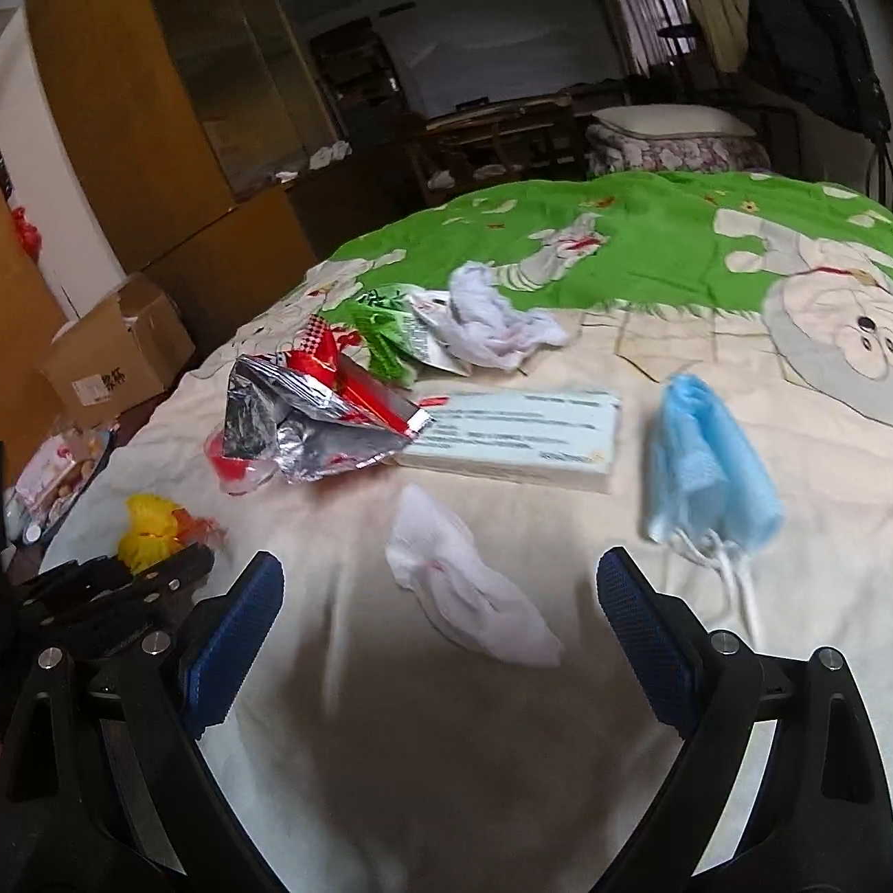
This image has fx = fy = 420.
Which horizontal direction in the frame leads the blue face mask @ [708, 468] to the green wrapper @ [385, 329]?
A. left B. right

A

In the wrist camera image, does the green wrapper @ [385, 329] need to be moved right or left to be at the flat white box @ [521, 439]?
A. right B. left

A

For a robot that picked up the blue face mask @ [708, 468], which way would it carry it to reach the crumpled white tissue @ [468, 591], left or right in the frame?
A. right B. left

B

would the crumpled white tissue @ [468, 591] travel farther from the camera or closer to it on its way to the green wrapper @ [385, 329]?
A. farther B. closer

A

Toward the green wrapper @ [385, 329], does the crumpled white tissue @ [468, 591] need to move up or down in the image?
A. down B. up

B

